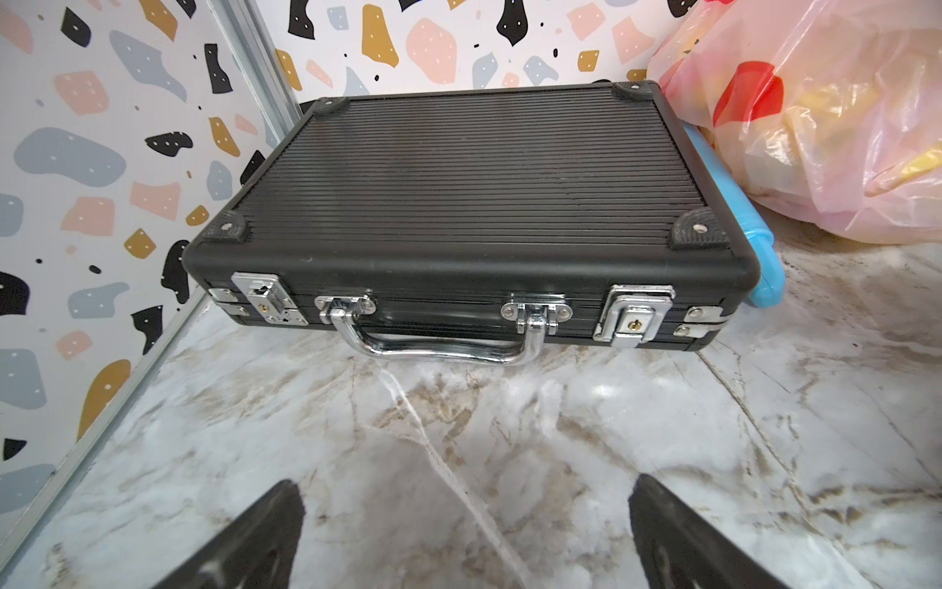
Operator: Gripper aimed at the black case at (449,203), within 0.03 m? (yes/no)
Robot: no
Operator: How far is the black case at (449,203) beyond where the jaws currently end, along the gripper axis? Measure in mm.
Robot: 124 mm
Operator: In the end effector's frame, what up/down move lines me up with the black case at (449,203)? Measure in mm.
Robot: up by 53 mm
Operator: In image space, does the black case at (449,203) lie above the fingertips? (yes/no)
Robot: yes
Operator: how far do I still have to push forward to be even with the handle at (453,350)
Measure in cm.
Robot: 8.9 cm
